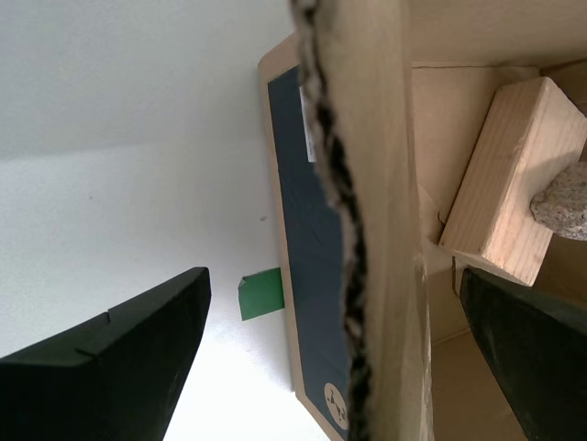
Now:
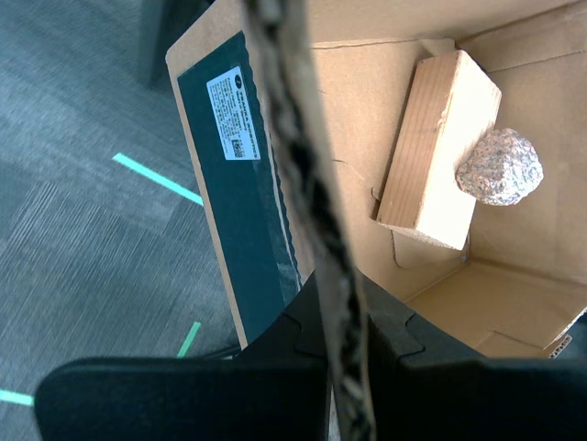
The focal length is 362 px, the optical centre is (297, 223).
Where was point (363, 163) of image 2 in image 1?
[432, 184]
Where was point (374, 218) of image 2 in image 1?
[437, 242]
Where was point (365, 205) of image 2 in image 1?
[430, 227]
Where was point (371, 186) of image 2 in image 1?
[439, 209]
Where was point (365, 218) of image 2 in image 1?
[428, 241]
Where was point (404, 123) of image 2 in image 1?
[477, 148]
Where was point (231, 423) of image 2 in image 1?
on the gripper
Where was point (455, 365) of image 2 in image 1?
on the gripper
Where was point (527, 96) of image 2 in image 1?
out of view
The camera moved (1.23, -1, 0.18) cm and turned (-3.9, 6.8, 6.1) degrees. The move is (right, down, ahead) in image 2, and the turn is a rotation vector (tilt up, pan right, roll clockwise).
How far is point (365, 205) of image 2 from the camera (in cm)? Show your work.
In image 1: (430, 227)
Lens distortion: small
Corrected for the turn = (430, 227) rotated by (3.9, -6.8, -6.1) degrees = (382, 191)
Shift in x = 382 - 365 = 17 px
Pixels from centre = 382 - 297 = 85 px
Depth = (focal length * move right - pixels from centre * move ahead) / shift = (362 * 1.23 - 85 * 0.18) / 17 = (445.26 - 15.3) / 17 = 429.96 / 17 = 25.3 cm
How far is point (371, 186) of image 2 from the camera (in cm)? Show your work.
In image 1: (439, 209)
Lens distortion: small
Corrected for the turn = (439, 209) rotated by (3.9, -6.8, -6.1) degrees = (389, 173)
Shift in x = 389 - 371 = 18 px
Pixels from centre = 389 - 297 = 92 px
Depth = (focal length * move right - pixels from centre * move ahead) / shift = (362 * 1.23 - 92 * 0.18) / 18 = (445.26 - 16.56) / 18 = 428.7 / 18 = 23.8 cm
